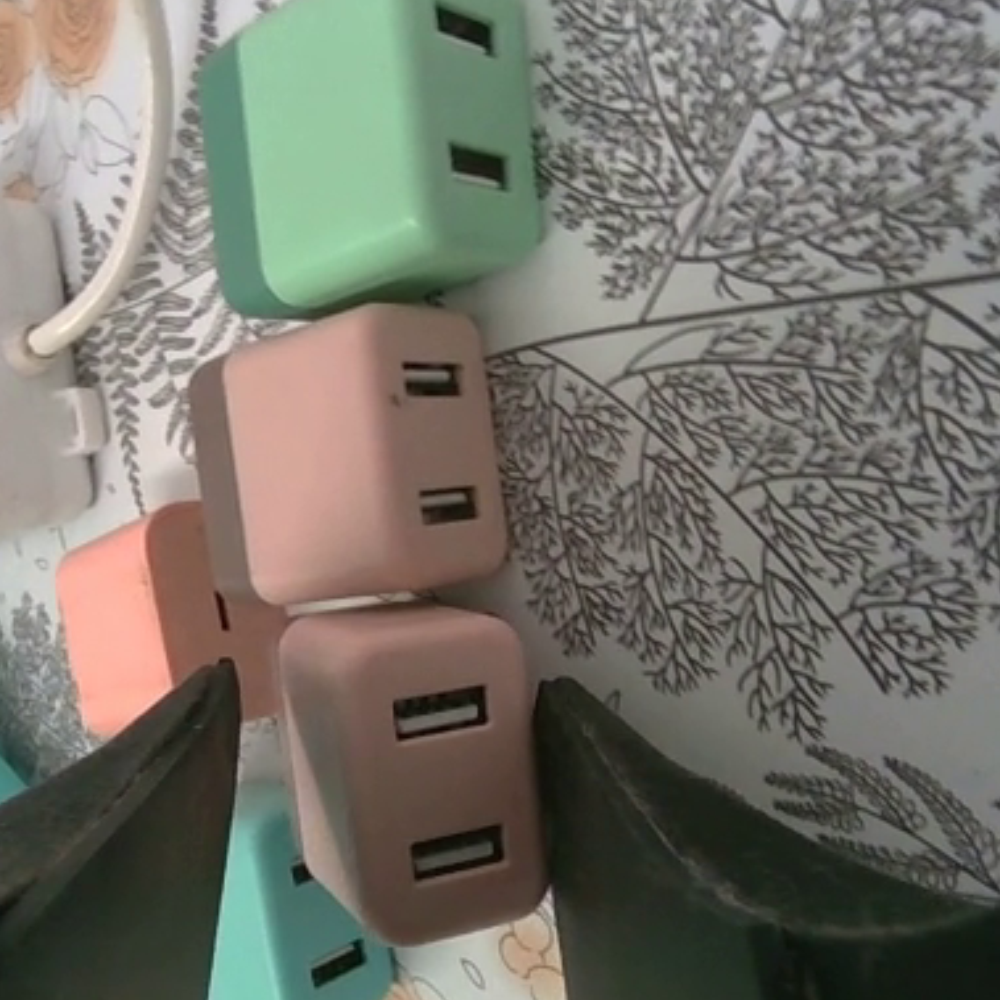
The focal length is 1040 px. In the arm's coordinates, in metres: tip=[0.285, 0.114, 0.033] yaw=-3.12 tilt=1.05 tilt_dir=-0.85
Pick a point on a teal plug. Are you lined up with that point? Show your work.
Teal plug: at (368, 117)
Spot straight below the gripper: (386, 696)
Error right in the image ≈ 0.004 m
Error up in the image ≈ 0.077 m
Image right, in the arm's axes = (cos(yaw), sin(yaw)) = (cos(-3.12), sin(-3.12)) = (-1.000, -0.022)
Image up, in the arm's axes = (-sin(yaw), cos(yaw)) = (0.022, -1.000)
Move = error right × image right + error up × image up = 0.004 × (-1.000, -0.022) + 0.077 × (0.022, -1.000) = (-0.002, -0.077) m
New position = tip + move = (0.285, 0.114) + (-0.002, -0.077) = (0.283, 0.037) m
Length of the move = √((-0.002)² + (-0.077)²) = 0.077 m
Lined up (within 0.02 m)? 0.077 ≥ 0.02, so no
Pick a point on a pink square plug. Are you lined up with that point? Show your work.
Pink square plug: at (407, 713)
Spot straight below the gripper: (386, 696)
Error right in the image ≈ 0.014 m
Error up in the image ≈ 0.002 m
Image right, in the arm's axes = (cos(yaw), sin(yaw)) = (cos(-3.12), sin(-3.12)) = (-1.000, -0.022)
Image up, in the arm's axes = (-sin(yaw), cos(yaw)) = (0.022, -1.000)
Move = error right × image right + error up × image up = 0.014 × (-1.000, -0.022) + 0.002 × (0.022, -1.000) = (-0.014, -0.002) m
New position = tip + move = (0.285, 0.114) + (-0.014, -0.002) = (0.271, 0.112) m
Length of the move = √((-0.014)² + (-0.002)²) = 0.014 m
Lined up (within 0.02 m)? 0.014 < 0.02, so yes
